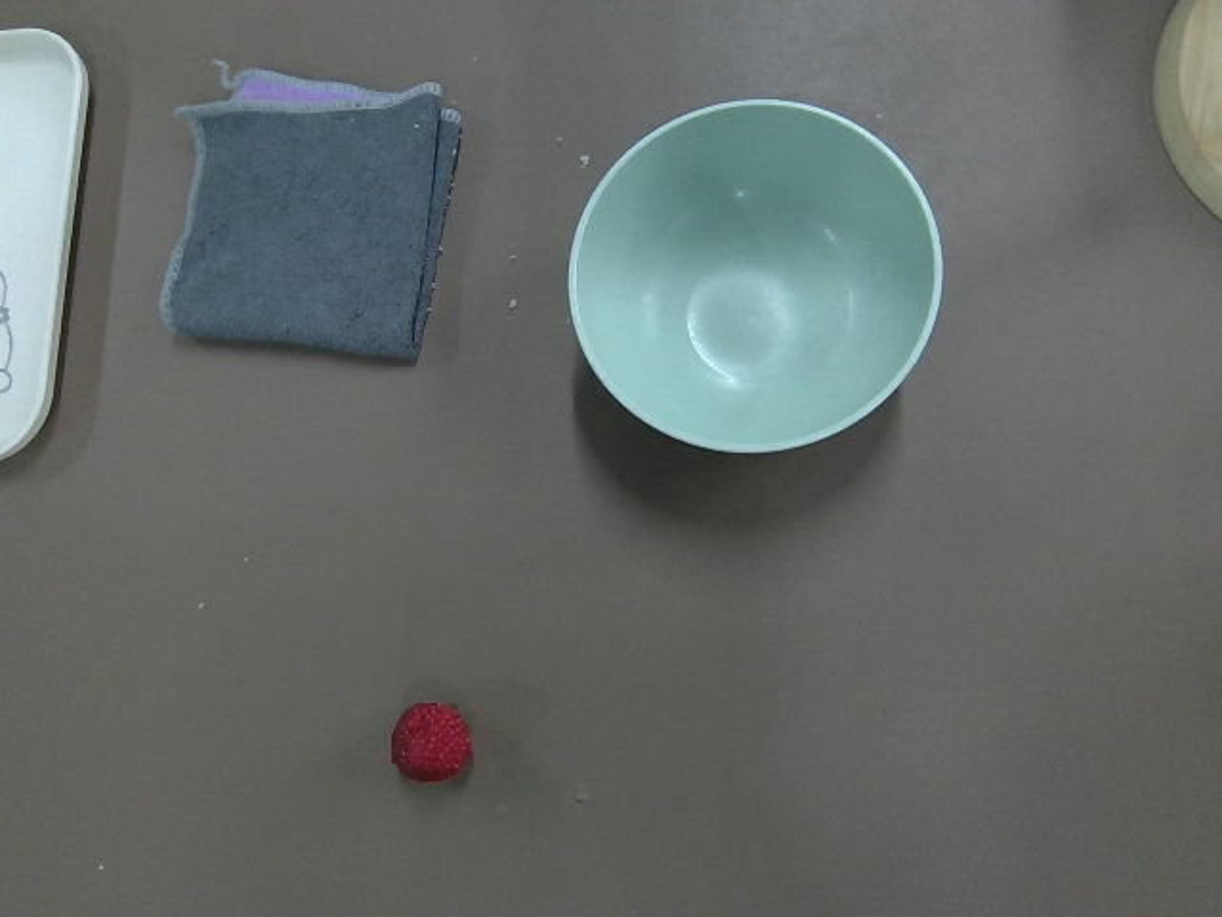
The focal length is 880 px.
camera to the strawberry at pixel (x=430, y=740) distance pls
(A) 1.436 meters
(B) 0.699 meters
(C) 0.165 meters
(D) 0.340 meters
D

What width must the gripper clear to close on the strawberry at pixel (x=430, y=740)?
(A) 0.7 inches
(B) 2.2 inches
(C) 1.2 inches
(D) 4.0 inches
C

